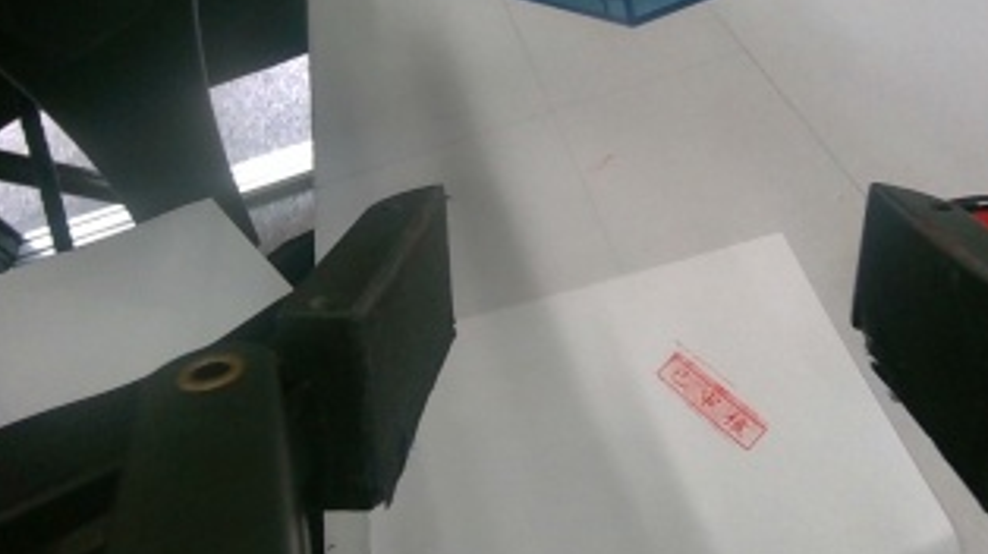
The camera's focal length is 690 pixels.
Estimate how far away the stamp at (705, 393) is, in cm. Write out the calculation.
True size: about 3.5 cm
Opposite edges: (667, 361), (757, 438)
Apparent size = sqrt((757 - 667)^2 + (438 - 361)^2) = 118 px
Distance from the camera = focal length * true size / apparent size = 690 * 3.5 / 118 = 20.5 cm
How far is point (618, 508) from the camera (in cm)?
18.6
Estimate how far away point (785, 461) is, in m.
0.187
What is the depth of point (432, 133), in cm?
30.0
